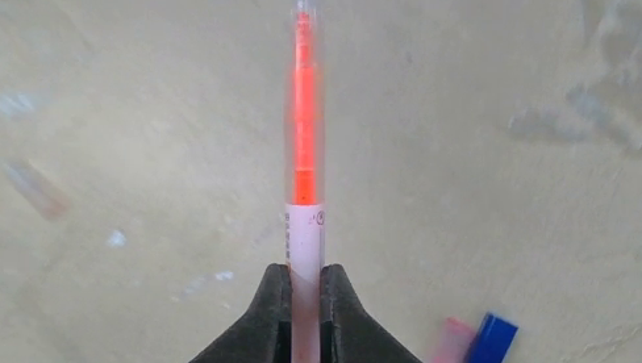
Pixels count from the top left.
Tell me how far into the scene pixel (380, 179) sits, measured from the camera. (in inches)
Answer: 9.8 inches.
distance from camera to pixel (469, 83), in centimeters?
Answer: 25.1 centimeters.
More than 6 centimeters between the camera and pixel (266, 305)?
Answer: Yes.
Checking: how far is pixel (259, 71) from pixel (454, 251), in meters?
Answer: 0.119 meters.
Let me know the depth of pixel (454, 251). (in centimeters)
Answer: 24.2 centimeters.
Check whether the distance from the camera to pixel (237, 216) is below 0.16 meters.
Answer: No.
